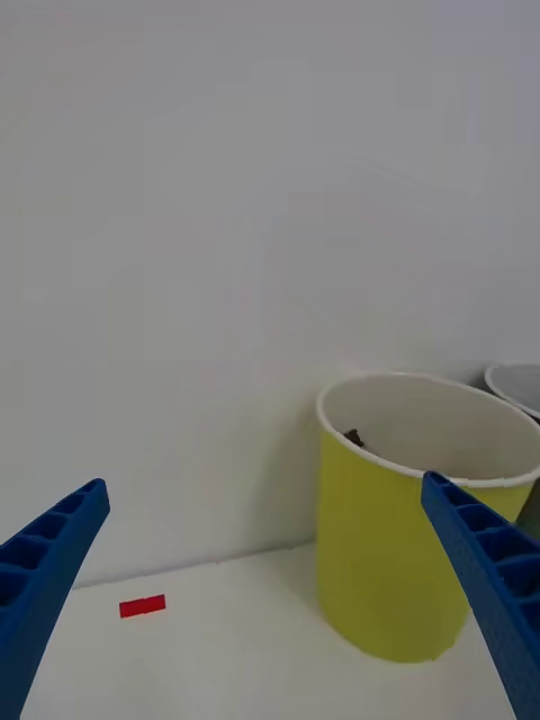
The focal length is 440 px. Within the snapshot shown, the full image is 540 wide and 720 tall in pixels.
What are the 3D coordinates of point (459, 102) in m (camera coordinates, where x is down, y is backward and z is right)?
(-0.257, -0.433, 0.189)

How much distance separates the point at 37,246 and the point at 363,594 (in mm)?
412

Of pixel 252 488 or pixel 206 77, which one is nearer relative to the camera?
pixel 206 77

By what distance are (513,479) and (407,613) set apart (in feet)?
0.55

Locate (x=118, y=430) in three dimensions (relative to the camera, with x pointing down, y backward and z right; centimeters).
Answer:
(6.4, -41.6, -14.1)

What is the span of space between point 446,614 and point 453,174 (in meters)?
0.42

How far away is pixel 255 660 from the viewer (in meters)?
0.41

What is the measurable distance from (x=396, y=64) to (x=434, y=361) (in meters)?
0.31

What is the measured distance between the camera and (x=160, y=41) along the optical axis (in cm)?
33.5

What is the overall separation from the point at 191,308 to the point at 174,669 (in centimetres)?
32.8

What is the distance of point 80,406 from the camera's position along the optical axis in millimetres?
395

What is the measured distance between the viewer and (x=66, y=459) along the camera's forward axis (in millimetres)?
410

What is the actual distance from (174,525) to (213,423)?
130mm

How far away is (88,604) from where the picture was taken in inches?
17.73

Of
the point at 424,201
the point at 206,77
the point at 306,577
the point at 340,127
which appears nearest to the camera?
the point at 206,77

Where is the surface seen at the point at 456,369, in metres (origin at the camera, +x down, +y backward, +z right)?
(0.009, -0.531, 0.226)

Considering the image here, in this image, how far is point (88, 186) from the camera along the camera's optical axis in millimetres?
347

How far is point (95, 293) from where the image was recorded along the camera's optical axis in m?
0.36

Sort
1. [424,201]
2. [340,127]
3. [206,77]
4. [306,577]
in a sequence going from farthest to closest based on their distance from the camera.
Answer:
1. [306,577]
2. [424,201]
3. [340,127]
4. [206,77]

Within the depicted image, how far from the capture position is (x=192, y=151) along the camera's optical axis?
365 mm

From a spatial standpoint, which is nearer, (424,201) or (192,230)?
(192,230)

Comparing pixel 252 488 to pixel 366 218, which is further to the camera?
pixel 252 488

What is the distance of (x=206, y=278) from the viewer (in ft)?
1.30
